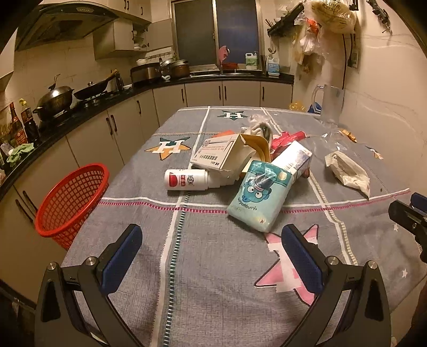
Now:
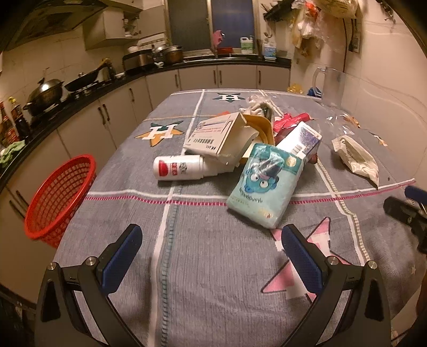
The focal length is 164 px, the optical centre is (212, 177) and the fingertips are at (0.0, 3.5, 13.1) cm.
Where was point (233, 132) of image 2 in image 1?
[234, 150]
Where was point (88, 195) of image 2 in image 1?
[102, 200]
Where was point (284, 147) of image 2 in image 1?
[278, 163]
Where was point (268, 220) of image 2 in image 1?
[261, 224]
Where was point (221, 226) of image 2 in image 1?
[221, 230]
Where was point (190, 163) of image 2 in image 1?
[197, 176]
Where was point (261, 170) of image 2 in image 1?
[256, 183]
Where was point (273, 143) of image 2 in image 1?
[269, 160]
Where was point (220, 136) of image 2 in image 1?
[223, 153]
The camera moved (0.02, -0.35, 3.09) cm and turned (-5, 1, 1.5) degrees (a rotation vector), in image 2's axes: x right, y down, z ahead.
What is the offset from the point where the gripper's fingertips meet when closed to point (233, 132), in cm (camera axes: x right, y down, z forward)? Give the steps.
Match in image 1: (234, 150)
Lens distortion: small
With the camera's turn undone = (234, 150) rotated by (5, -1, -1.5) degrees = (231, 135)
Disparity in y = 135 − 132 = 3 px, too small to triangulate
Depth ≈ 15.9 cm
Right of the camera ≈ 2.2 cm
Down from the camera ≈ -4.5 cm
Offset = (right, down, depth) − fingertips = (2.2, -4.5, 15.9) − (0.0, 3.5, 13.1) = (2.2, -8.0, 2.8) cm
Is that point where the fingertips would close? no
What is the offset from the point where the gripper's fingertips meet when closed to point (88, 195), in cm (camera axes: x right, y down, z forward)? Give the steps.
Match in image 1: (102, 200)
Lens distortion: too large to triangulate
Depth ≈ 18.7 cm
Right of the camera ≈ -17.9 cm
Down from the camera ≈ 2.6 cm
Offset = (right, down, depth) − fingertips = (-17.9, 2.6, 18.7) − (0.0, 3.5, 13.1) = (-17.9, -0.9, 5.6) cm
Is that point where the fingertips would close? no
